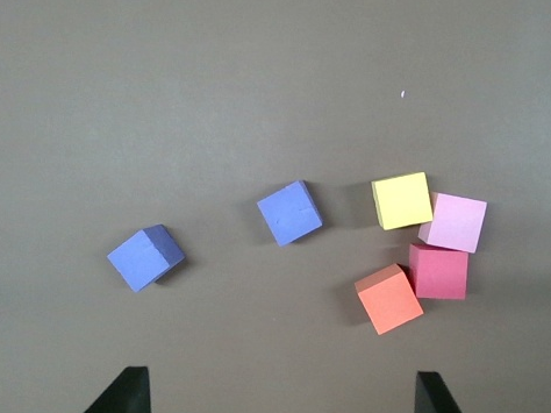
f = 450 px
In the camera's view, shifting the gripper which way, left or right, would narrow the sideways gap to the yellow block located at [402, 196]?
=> right
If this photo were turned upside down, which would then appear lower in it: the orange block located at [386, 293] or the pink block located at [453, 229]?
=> the pink block
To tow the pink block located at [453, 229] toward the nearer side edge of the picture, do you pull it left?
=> no
